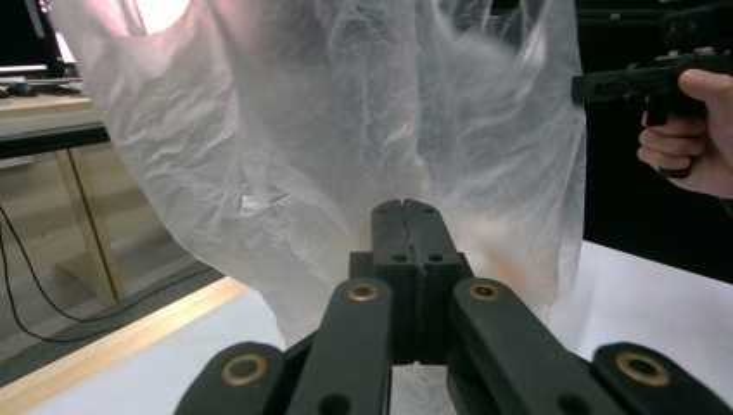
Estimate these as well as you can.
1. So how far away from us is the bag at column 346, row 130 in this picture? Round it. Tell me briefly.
The bag at column 346, row 130 has a depth from the camera of 15 cm.
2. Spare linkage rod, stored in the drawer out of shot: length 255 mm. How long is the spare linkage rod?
255 mm
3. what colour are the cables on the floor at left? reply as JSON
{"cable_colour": "black"}
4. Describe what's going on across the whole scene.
A black two-finger gripper points away from the camera, with a crinkled translucent plastic bag hanging in front of it over a white surface. On the right, a hand holds a black device near the bag's edge. A wooden desk and some loose black cables are on the left.
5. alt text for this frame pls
A black gripper in front of a translucent plastic bag, with a hand holding a black device at the right.
